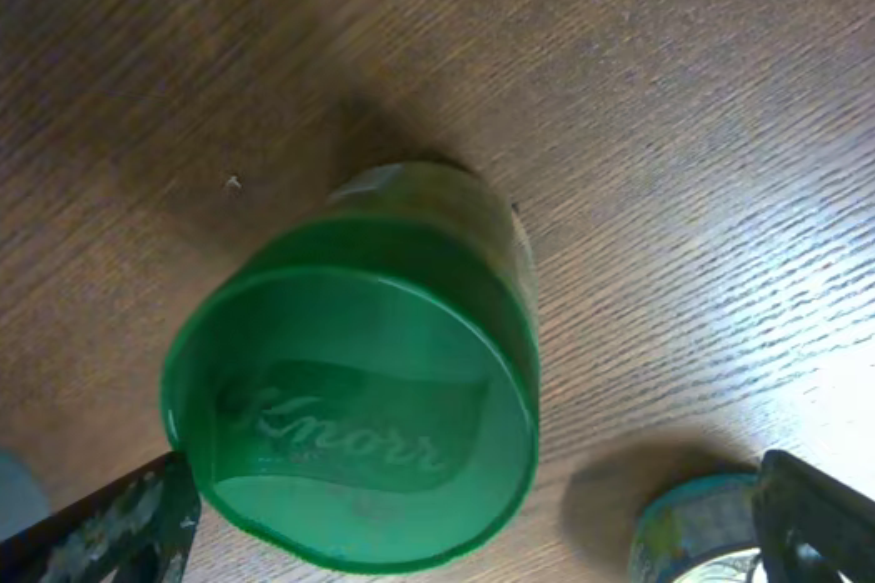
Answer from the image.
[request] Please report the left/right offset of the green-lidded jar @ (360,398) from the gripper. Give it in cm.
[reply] 1.9 centimetres left
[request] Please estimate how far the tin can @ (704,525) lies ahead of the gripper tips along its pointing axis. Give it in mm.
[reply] approximately 59 millimetres
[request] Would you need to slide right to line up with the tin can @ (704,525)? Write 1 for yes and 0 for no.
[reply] 1
